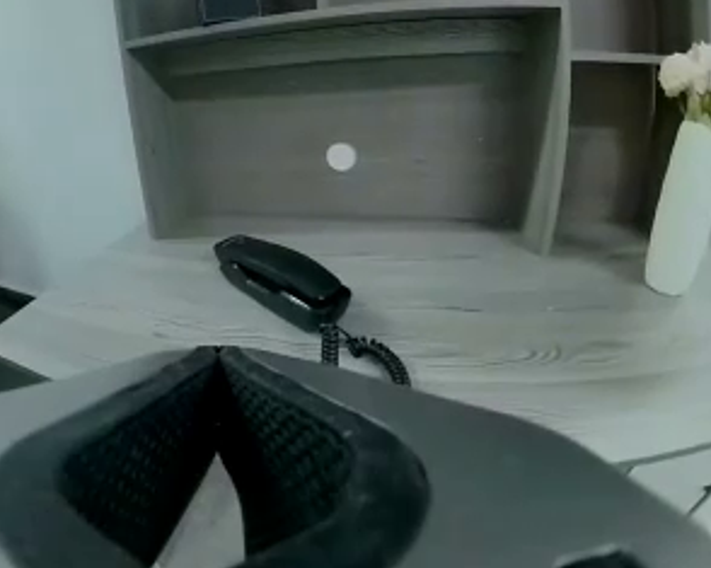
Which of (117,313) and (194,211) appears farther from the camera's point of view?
(194,211)

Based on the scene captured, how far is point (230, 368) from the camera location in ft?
0.340

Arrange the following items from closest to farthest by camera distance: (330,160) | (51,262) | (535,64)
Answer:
(535,64) → (330,160) → (51,262)

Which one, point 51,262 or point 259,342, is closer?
point 259,342

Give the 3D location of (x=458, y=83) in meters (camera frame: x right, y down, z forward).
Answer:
(0.182, -0.304, 0.545)

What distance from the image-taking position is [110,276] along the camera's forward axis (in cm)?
45.8

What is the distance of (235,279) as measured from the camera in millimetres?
451

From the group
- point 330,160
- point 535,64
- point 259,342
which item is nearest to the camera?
point 259,342

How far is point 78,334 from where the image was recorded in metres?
0.355

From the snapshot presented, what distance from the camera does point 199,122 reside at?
1.884 feet

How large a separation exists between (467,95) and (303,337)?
0.451 meters

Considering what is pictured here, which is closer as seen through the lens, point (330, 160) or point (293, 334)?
point (293, 334)

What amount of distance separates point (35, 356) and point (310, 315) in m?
0.307

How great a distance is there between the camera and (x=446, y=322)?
43.7 cm

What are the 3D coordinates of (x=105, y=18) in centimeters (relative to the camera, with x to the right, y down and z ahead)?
(-46.4, -50.2, 46.4)

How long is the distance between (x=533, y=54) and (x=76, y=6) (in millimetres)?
855

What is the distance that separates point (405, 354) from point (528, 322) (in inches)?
5.92

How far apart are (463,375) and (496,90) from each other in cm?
44.2

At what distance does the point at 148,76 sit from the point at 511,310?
0.623 m

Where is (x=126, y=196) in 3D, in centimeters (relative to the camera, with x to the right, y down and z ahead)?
(-49.0, -17.0, 67.7)

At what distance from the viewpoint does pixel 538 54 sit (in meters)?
0.462

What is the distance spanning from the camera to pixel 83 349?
1.109ft

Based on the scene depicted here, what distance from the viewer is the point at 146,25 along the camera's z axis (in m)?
0.419
